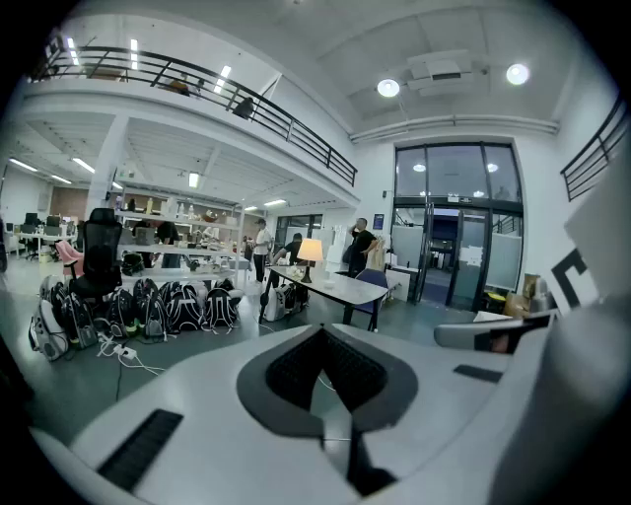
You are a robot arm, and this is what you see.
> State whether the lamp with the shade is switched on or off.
The lamp is switched on.
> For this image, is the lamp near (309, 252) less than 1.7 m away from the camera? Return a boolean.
True
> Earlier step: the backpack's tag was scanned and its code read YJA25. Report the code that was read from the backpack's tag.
YJA25
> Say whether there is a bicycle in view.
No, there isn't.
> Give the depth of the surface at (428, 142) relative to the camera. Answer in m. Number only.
3.13
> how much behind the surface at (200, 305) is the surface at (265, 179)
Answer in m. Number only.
2.30
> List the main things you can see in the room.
There are backpacks, a black office chair, a white table, a lit lamp, shelves, people, a railing and tall glass doors.
